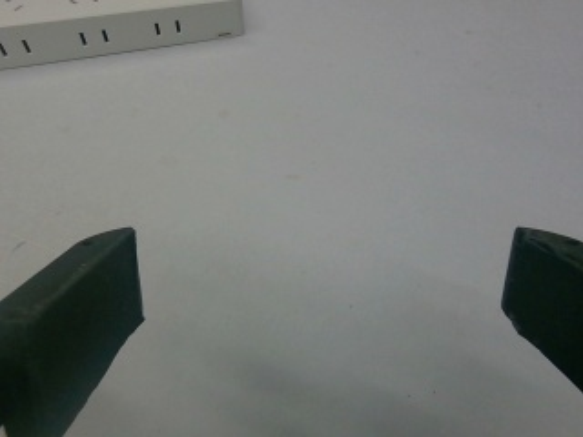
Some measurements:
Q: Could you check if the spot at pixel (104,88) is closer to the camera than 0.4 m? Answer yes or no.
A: yes
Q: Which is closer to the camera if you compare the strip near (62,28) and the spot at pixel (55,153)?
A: spot at pixel (55,153)
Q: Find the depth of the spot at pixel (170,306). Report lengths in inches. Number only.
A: 5.4
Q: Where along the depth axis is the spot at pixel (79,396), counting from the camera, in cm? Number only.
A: 6.7
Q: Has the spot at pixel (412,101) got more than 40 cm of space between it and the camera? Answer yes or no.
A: no
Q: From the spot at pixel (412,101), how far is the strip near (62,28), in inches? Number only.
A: 8.0
